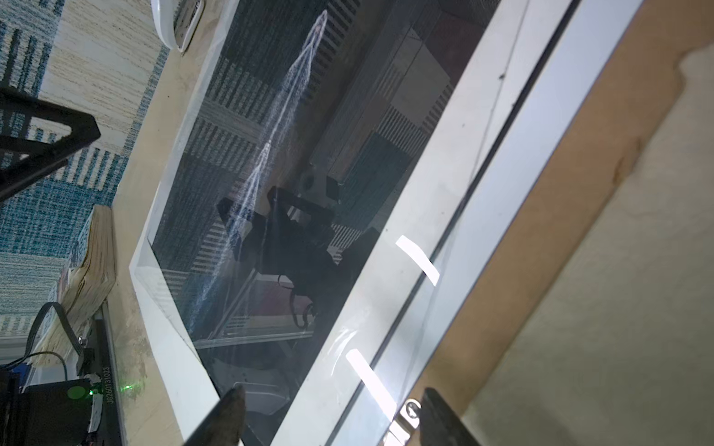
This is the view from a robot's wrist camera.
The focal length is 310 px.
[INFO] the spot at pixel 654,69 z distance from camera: 0.10 m
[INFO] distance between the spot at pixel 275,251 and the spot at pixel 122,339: 0.27 m
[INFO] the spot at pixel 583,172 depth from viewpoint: 0.10 m
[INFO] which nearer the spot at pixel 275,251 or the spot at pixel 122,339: the spot at pixel 275,251
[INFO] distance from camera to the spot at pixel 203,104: 0.29 m
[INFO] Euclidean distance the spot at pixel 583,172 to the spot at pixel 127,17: 0.55 m
